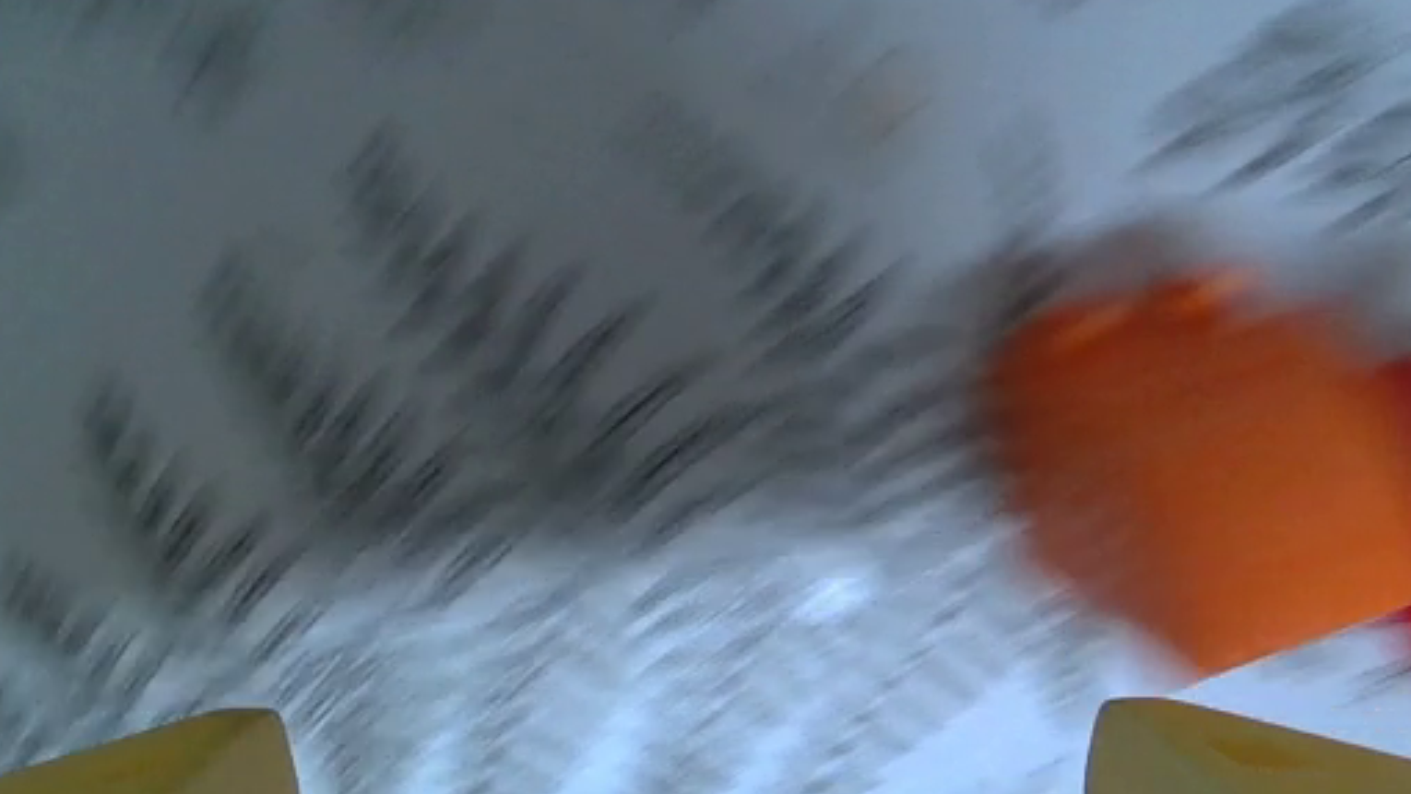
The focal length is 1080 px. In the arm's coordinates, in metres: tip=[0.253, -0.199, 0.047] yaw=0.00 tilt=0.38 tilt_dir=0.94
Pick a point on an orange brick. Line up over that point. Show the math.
Orange brick: pixel (1221, 468)
Going straight down, the gripper lands at: (628, 612)
Gap right in the picture ~ 0.057 m
Gap up in the picture ~ 0.019 m
Picture right, in the arm's axes = (cos(yaw), sin(yaw)) = (cos(0.00), sin(0.00)) = (1.000, 0.000)
Picture up, in the arm's axes = (-sin(yaw), cos(yaw)) = (0.000, 1.000)
Move = gap right * picture right + gap up * picture up = 0.057 * (1.000, 0.000) + 0.019 * (0.000, 1.000) = (0.057, 0.019) m
Goal = tip + move = (0.253, -0.199) + (0.057, 0.019) = (0.310, -0.180) m
Length of the move = sqrt(0.057**2 + 0.019**2) = 0.060 m
Lined up already (within 0.02 m)? 0.060 >= 0.02, so no
